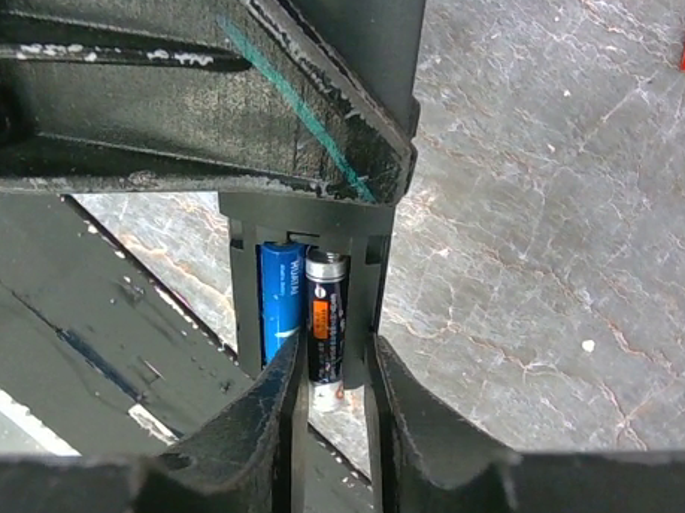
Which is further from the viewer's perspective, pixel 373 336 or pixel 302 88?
pixel 373 336

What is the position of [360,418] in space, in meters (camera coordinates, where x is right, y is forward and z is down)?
(0.011, 0.338, 0.095)

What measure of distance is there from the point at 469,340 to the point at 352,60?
245mm

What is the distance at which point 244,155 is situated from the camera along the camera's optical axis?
108 mm

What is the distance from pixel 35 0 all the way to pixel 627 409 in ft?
1.132

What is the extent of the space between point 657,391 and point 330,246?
0.921ft

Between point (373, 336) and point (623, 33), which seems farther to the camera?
point (623, 33)

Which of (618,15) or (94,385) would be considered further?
(94,385)

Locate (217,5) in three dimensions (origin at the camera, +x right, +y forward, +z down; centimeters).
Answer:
(-2.0, 9.2, -3.9)

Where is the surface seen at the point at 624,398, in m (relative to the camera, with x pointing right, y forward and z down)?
(0.162, 0.330, 0.082)

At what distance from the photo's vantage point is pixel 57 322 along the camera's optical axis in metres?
0.322

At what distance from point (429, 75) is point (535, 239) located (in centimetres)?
10.0

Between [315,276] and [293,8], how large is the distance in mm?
60

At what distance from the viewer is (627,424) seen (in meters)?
0.335

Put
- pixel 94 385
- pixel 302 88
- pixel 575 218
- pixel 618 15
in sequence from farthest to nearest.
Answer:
pixel 94 385, pixel 575 218, pixel 618 15, pixel 302 88

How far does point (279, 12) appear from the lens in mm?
91

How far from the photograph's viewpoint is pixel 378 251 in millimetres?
132

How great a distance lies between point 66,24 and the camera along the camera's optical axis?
0.095 metres

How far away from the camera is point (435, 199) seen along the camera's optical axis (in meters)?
0.298

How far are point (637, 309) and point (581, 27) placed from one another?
0.490 ft

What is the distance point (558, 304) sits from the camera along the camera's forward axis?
314mm

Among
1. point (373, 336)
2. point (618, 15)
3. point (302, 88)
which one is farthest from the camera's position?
point (618, 15)

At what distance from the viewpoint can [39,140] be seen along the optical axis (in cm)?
10.8
